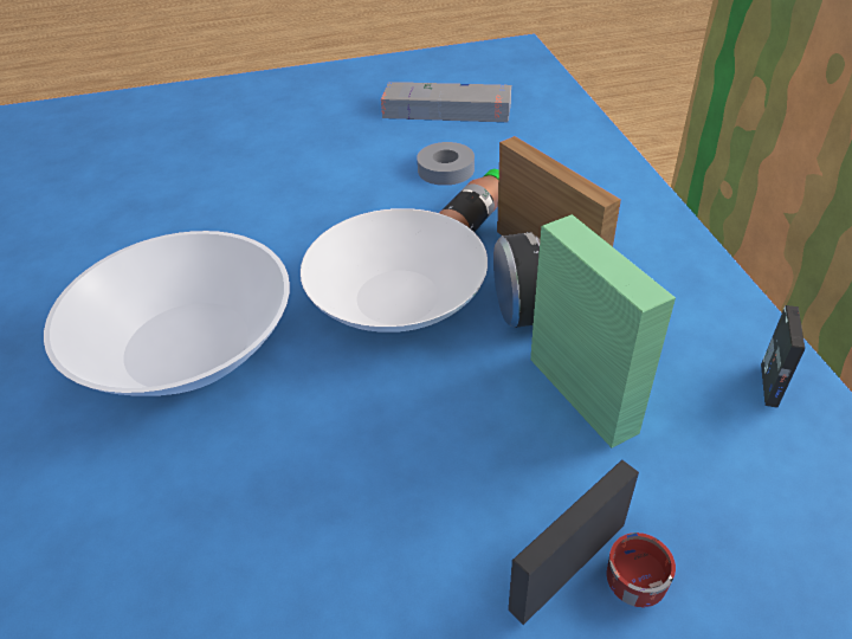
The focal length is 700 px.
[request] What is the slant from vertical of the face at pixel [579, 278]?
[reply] 0°
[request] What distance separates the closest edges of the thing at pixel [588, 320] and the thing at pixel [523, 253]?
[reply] 11 millimetres
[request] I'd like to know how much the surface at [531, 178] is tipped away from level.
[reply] 90°
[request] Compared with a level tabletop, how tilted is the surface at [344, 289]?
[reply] 33°
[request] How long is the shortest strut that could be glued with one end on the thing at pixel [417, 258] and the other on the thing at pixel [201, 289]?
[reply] 13 millimetres
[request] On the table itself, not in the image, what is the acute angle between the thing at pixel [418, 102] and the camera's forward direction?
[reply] 79°
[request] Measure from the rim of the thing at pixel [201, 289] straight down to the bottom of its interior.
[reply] 53 millimetres
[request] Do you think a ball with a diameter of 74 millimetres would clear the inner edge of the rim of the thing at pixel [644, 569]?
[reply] nope
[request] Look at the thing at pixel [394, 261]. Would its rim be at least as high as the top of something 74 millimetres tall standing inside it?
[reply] nope
